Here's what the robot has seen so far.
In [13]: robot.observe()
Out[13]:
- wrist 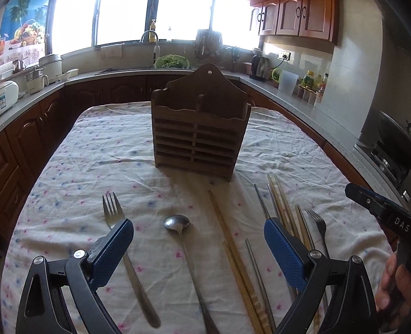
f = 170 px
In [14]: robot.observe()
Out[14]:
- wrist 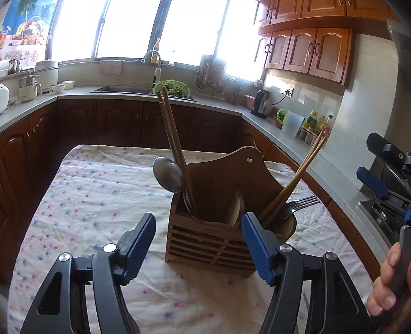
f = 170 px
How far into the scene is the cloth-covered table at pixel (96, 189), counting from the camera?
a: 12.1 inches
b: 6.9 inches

a: 12.1 inches

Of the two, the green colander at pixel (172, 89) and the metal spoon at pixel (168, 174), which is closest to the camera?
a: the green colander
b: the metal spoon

b: the metal spoon

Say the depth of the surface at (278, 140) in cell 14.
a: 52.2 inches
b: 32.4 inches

b: 32.4 inches

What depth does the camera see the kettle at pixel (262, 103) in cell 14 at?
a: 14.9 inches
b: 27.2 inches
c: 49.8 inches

c: 49.8 inches

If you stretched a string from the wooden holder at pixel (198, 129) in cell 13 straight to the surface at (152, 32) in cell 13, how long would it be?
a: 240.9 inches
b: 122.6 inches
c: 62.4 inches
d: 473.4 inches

c: 62.4 inches

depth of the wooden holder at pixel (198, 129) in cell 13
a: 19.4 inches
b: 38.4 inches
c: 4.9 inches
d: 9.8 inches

d: 9.8 inches

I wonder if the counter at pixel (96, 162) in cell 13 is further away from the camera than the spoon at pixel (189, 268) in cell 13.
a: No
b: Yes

b: Yes

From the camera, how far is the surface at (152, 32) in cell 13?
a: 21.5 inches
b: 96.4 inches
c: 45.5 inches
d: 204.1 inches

c: 45.5 inches

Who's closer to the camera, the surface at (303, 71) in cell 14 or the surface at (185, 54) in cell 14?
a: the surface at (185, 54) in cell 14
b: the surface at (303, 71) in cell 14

b: the surface at (303, 71) in cell 14

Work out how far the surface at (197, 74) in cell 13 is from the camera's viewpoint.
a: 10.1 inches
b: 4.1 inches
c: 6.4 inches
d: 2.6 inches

a: 10.1 inches

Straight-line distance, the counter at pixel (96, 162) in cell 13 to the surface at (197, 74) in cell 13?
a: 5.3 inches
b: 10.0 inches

b: 10.0 inches

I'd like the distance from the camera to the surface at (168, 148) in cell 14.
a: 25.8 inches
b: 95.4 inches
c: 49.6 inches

c: 49.6 inches

